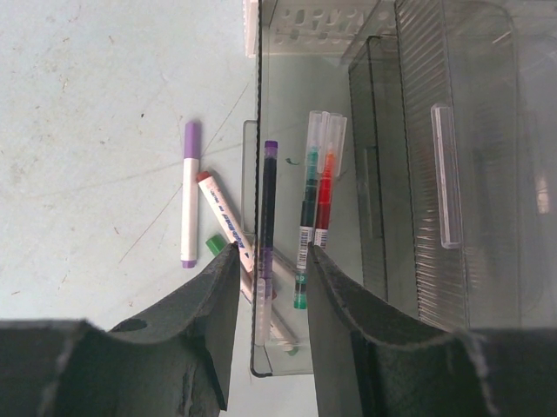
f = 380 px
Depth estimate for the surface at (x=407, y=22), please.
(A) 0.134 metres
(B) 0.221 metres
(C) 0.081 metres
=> B
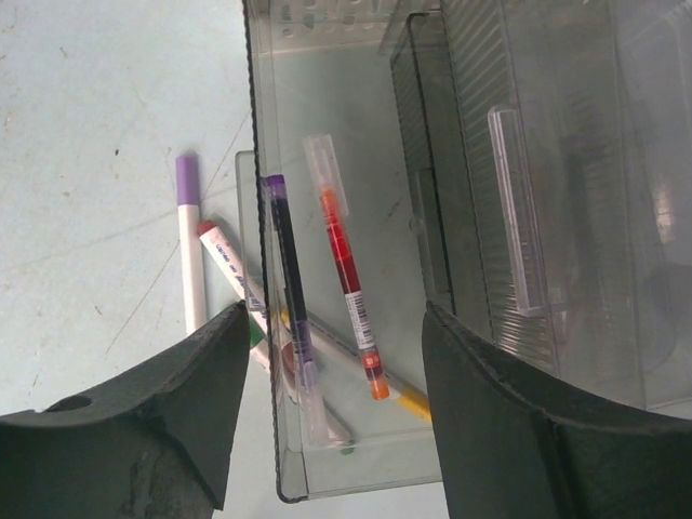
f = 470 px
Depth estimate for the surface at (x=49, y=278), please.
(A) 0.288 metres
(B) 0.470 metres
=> A
